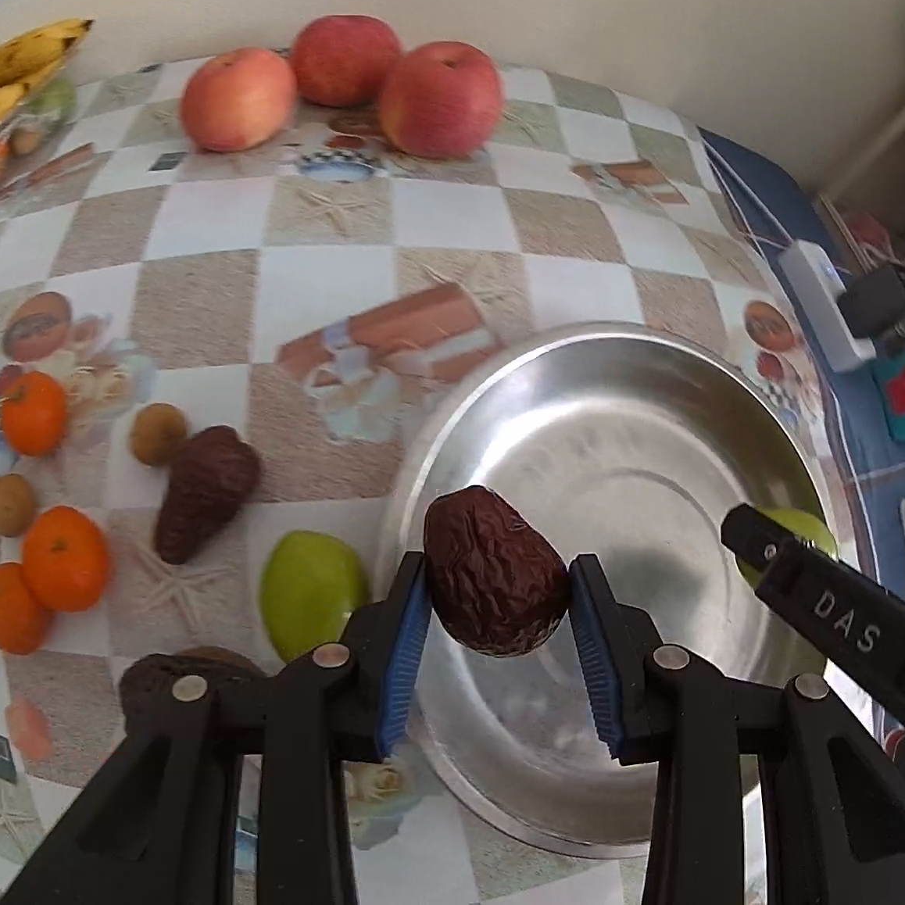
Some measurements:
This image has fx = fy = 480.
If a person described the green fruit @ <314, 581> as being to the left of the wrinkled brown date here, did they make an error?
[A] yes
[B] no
B
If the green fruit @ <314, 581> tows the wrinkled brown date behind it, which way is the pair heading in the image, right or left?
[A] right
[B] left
B
